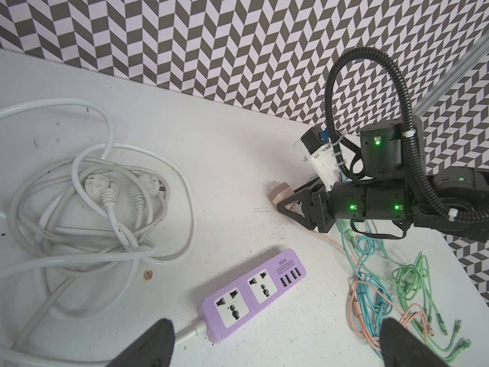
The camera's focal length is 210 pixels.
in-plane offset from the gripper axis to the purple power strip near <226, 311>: Left by 5cm; down by 13cm.
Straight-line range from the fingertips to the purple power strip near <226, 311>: 19cm.
